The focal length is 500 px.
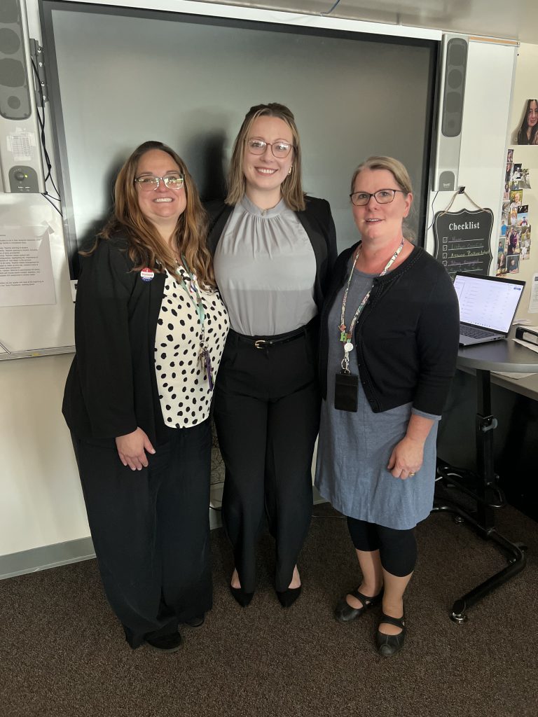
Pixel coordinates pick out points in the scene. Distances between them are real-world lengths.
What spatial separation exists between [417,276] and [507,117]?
4.73 ft

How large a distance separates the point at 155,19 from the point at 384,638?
2258 mm

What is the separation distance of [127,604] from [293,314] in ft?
3.61

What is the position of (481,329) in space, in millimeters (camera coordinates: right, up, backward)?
(872, 119, -2039)

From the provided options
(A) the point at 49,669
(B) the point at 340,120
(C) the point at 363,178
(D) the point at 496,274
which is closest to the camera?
(C) the point at 363,178

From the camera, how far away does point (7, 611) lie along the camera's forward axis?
195cm

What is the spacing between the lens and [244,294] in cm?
156

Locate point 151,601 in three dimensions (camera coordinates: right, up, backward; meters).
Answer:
(-0.40, -0.82, -1.68)

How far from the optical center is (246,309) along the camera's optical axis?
1.57 meters

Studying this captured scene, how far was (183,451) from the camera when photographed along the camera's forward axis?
163 cm

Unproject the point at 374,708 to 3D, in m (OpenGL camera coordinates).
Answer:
(0.33, -1.08, -1.54)

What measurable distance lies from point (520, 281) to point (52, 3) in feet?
6.16

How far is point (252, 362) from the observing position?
160 centimetres

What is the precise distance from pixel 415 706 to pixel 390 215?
1.49 m

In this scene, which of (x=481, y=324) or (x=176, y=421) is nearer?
(x=176, y=421)

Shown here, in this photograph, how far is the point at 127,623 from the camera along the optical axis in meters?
1.68

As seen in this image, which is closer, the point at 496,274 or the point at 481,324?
the point at 481,324

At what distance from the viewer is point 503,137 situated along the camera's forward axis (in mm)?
2330

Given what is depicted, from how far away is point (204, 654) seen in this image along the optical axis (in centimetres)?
173

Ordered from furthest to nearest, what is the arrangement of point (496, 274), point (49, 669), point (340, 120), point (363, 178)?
1. point (496, 274)
2. point (340, 120)
3. point (49, 669)
4. point (363, 178)

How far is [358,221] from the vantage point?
147 centimetres

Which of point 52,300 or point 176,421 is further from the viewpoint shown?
point 52,300

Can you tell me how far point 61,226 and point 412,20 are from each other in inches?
64.9
